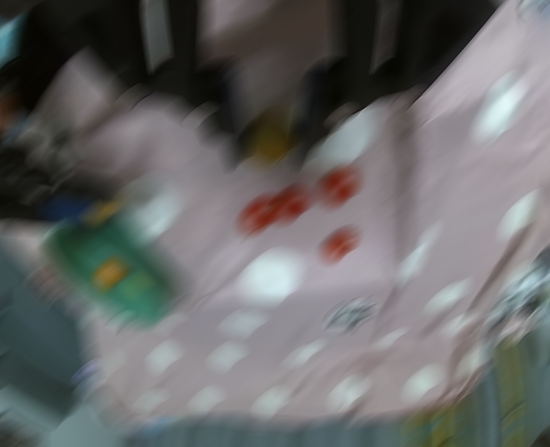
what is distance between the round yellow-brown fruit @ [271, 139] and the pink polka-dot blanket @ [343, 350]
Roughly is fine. ~53 cm
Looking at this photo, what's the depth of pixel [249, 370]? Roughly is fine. ~51 cm
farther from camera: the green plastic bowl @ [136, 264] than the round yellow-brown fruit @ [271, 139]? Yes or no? Yes
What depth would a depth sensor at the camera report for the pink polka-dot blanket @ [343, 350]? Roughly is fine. ~48 cm
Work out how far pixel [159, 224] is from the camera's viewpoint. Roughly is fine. ~23 cm
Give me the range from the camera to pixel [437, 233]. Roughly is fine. ~23 cm
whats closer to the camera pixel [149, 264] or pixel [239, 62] Pixel [239, 62]
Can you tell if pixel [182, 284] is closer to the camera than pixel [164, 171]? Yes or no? No
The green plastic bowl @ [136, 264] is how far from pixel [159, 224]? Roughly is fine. ~5 cm
